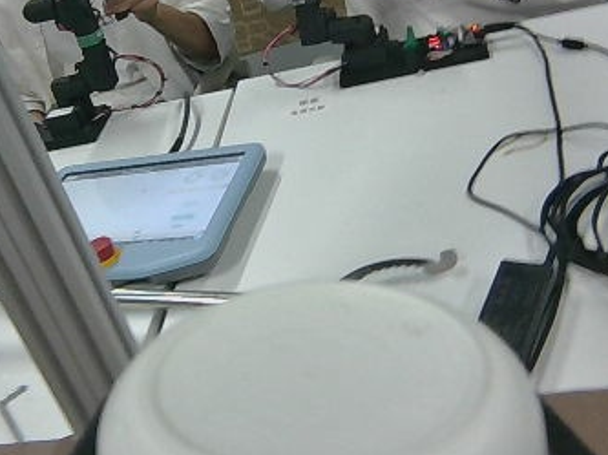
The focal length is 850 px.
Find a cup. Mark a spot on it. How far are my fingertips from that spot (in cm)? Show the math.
Where the fingertips would meet: pixel (318, 426), depth ~ 16.0 cm
Cup: pixel (324, 432), depth ~ 11.6 cm
Ahead = object depth - fingertip depth = 11.6 - 16.0 = -4.4 cm
Right of the fingertips ~ -0.2 cm
Down from the fingertips ~ -1.5 cm
Total distance = sqrt(ahead**2 + right**2 + down**2) = sqrt((-4.4)**2 + (-0.2)**2 + (-1.5)**2) = 4.7 cm
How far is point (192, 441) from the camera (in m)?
0.116
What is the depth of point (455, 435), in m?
0.114
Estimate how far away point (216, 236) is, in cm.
87.2
